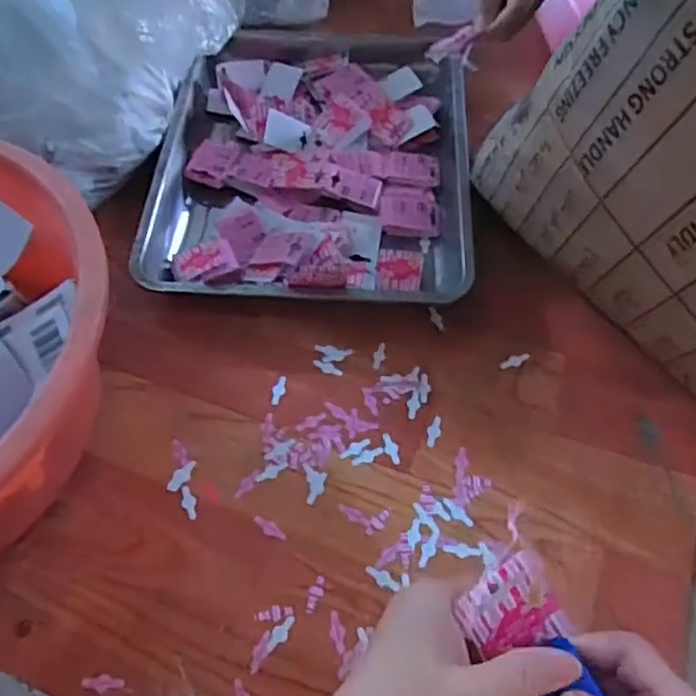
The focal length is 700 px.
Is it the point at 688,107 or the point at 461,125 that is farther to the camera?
the point at 461,125

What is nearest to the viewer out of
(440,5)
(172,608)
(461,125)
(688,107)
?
(688,107)

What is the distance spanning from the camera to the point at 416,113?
85.2 centimetres

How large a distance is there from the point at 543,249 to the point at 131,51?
502 mm

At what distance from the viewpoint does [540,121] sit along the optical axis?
23.79 inches

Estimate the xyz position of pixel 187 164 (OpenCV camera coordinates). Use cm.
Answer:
(-18.5, -21.1, 80.2)

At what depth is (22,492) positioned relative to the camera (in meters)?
0.522

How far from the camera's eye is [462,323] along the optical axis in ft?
2.317

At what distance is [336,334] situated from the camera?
70.1 centimetres

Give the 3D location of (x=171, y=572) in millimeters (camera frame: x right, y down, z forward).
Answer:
(-142, 180, 561)

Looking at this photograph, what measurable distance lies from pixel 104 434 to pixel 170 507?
0.346 ft

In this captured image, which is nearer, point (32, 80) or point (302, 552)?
point (302, 552)

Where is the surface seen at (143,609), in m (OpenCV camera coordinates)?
(-0.159, 0.204, 0.545)

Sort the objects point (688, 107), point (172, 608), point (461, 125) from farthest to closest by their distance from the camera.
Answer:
1. point (461, 125)
2. point (172, 608)
3. point (688, 107)

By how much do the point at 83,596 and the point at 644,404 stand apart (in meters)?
0.518

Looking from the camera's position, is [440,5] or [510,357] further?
[440,5]

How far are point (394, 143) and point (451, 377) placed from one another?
1.062ft

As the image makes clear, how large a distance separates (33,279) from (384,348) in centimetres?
33.7

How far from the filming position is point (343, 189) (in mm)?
790

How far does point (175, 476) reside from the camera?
60.9cm

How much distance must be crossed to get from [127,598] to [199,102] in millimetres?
604

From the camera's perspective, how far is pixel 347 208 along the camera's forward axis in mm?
800

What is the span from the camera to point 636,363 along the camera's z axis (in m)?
0.673
